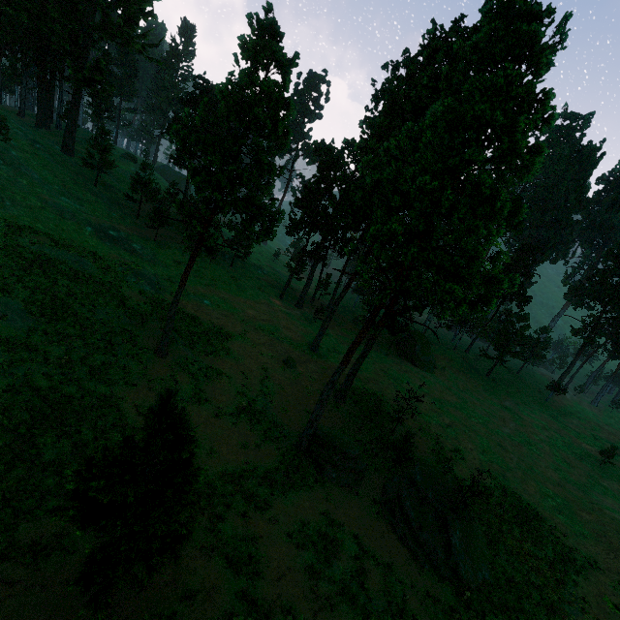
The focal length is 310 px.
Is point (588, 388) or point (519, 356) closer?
point (519, 356)

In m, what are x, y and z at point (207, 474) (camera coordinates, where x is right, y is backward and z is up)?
(-6.18, -18.75, -9.93)

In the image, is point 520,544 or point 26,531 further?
point 520,544

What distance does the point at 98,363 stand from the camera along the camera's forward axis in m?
21.5

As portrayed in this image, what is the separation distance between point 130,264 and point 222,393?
63.0 feet

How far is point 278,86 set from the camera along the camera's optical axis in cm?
1948

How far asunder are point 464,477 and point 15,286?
4038 cm

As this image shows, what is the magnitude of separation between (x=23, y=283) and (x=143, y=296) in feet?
31.4

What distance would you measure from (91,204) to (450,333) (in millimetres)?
76560

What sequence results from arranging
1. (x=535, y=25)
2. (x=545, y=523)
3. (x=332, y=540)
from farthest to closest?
(x=545, y=523) > (x=332, y=540) > (x=535, y=25)

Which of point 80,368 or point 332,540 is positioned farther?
point 80,368

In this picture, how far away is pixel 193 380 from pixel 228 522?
11238mm

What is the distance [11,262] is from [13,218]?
8221 mm

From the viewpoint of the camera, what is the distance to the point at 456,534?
67.3ft

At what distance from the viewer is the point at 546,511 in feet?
96.5

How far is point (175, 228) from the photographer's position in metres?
53.3

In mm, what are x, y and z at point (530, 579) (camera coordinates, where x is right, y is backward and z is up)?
(15096, -21234, -18481)

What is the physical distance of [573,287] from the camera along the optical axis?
61469 mm

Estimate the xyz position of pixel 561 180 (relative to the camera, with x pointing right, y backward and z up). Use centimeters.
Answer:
(5433, -6700, 2795)

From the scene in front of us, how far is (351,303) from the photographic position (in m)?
71.3

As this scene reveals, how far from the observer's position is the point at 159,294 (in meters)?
34.8

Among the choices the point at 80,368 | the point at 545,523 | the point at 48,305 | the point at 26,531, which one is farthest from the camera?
the point at 545,523

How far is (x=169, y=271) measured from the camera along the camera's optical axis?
39.7m
